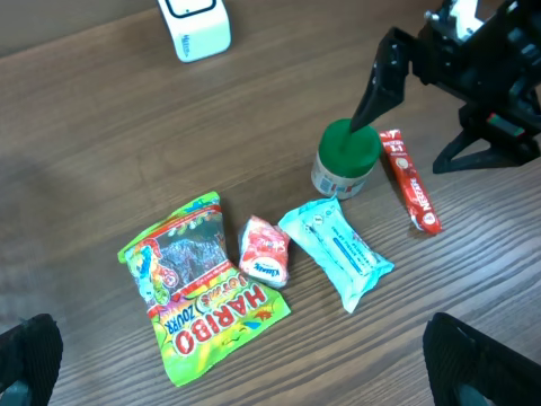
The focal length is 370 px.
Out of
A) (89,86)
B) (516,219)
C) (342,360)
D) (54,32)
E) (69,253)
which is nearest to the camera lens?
(342,360)

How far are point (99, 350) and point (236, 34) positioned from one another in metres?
0.51

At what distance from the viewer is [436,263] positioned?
0.44 metres

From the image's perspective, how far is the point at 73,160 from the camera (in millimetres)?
486

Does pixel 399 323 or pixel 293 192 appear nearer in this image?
pixel 399 323

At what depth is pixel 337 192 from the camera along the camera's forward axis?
451mm

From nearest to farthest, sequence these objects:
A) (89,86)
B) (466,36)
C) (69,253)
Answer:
(466,36) < (69,253) < (89,86)

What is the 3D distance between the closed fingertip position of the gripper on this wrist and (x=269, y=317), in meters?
0.32

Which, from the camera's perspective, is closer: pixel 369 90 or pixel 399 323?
pixel 369 90

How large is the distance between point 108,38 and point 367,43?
1.391ft

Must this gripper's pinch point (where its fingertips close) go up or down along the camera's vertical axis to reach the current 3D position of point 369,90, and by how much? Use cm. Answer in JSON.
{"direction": "up", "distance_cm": 12.9}

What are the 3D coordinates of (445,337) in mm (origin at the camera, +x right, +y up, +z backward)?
(41, -32, -89)

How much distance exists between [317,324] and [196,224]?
6.80 inches

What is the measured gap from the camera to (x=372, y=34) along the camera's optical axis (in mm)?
607

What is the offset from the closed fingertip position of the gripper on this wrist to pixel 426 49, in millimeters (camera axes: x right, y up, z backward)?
(122, 147, -181)

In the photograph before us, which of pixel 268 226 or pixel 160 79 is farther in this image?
pixel 160 79

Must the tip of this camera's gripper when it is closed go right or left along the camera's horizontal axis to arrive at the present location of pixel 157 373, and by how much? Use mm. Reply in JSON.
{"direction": "left", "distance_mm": 112}

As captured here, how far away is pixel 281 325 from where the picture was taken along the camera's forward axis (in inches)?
15.95

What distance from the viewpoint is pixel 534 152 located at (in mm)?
298

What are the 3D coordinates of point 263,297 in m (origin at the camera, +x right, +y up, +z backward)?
(-0.008, -0.101, -0.392)

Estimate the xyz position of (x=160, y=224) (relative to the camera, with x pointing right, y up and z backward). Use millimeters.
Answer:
(-127, -25, -413)

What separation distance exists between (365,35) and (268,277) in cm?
43.9

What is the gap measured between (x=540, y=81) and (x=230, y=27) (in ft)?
1.57

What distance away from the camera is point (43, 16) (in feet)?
1.81

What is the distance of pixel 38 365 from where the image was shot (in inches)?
3.21

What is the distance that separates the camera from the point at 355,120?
330 millimetres

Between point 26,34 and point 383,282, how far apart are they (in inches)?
25.63
